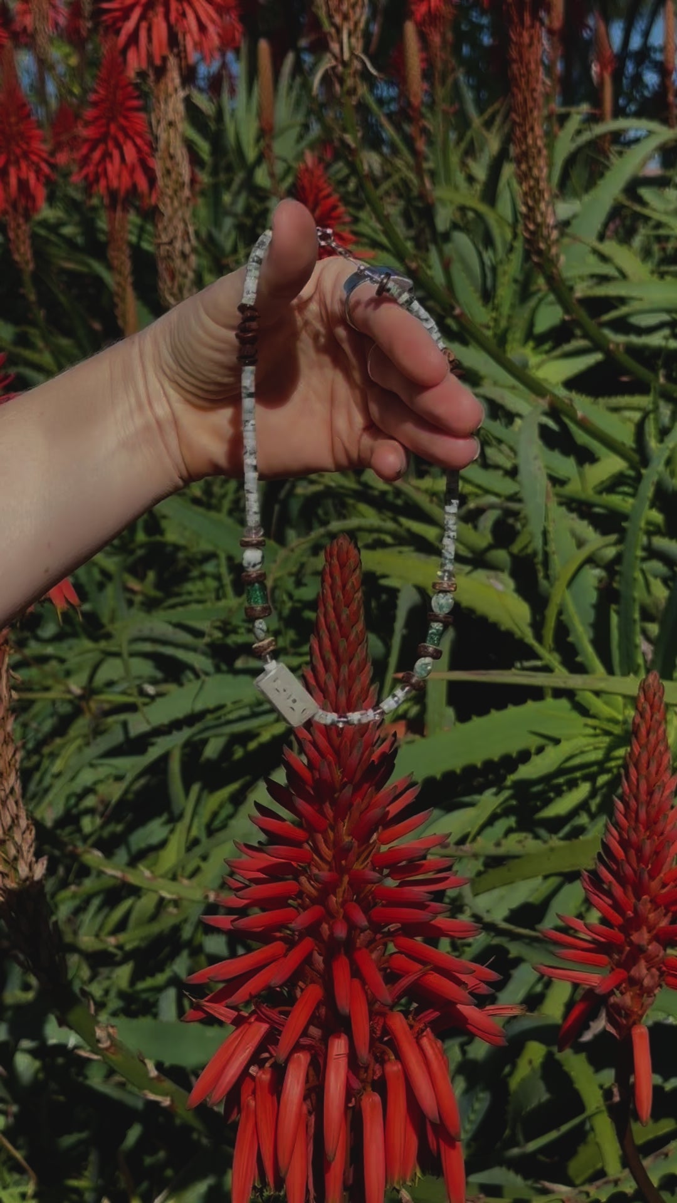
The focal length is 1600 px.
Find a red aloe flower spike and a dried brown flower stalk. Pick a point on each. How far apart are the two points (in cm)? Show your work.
Red aloe flower spike: at (116, 137), depth ≈ 155.4 cm
Dried brown flower stalk: at (173, 189), depth ≈ 125.9 cm
Difference in the image plane ≈ 15.3 cm
Depth difference = 155.4 − 125.9 = 29.5 cm
Total distance = √(difference in the image plane² + depth difference²) = √(15.3² + 29.5²) = 33.2 cm
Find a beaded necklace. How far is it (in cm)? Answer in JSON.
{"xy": [253, 529], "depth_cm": 69.4}
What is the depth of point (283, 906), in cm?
66.9
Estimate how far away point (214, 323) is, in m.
0.745
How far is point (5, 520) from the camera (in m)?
0.731
